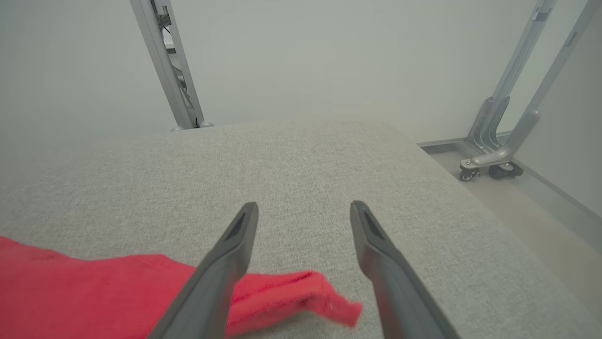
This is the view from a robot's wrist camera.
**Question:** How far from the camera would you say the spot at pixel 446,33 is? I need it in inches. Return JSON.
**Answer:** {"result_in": 23.5}

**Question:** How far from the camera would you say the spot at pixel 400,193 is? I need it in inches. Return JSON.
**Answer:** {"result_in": 9.1}

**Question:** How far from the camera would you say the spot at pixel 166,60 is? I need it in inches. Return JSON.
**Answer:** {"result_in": 20.2}

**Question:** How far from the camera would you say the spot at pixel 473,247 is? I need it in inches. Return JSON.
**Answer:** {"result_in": 7.4}

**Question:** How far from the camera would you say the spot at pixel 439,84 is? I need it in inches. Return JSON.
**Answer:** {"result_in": 27.1}

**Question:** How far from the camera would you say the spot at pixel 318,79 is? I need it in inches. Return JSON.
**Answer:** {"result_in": 24.0}

